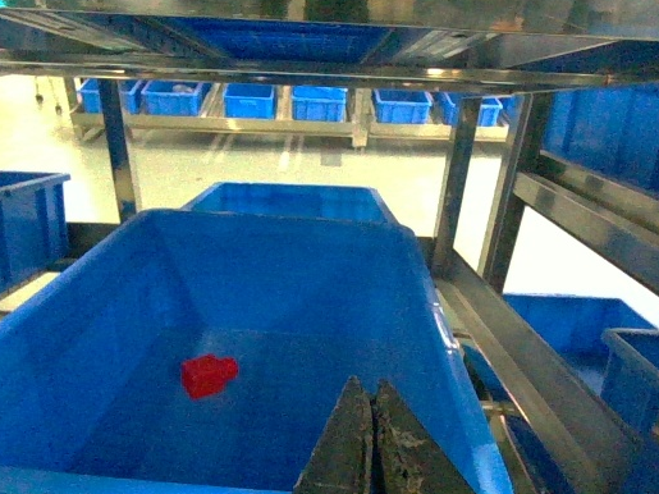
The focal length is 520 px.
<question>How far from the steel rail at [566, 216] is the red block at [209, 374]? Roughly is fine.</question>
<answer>24 in</answer>
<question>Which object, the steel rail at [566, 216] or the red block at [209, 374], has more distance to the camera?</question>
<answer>The steel rail</answer>
